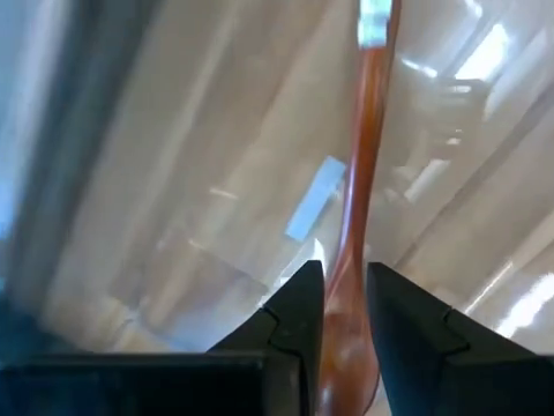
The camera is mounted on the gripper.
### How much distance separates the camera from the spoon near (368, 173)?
about 164 millimeters

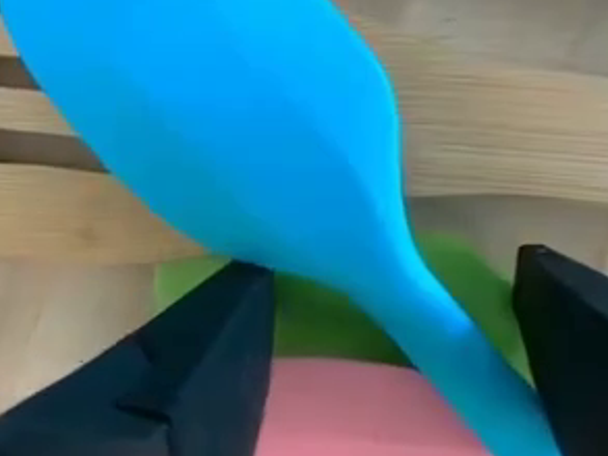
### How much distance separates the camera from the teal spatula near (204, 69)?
about 73 millimeters

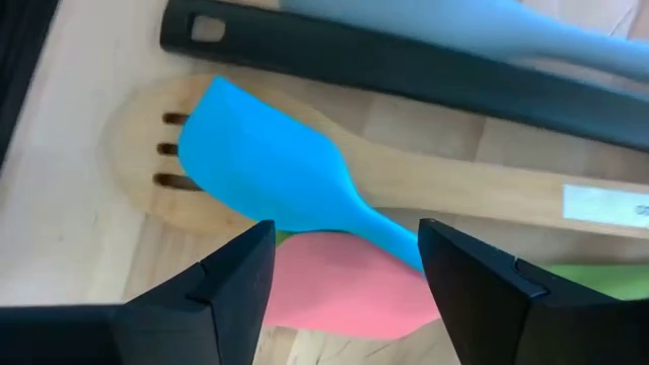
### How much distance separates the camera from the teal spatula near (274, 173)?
about 109 millimeters

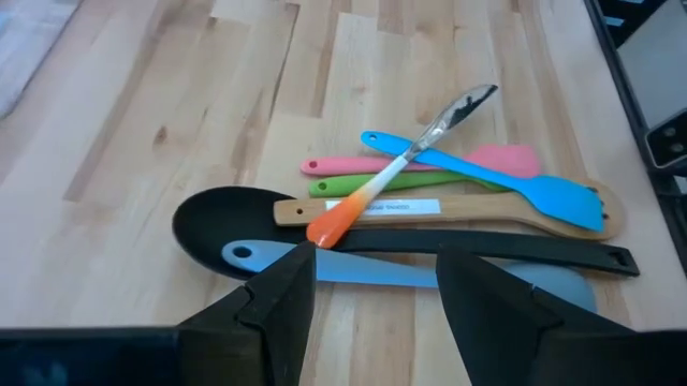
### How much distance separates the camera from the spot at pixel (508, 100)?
about 369 millimeters

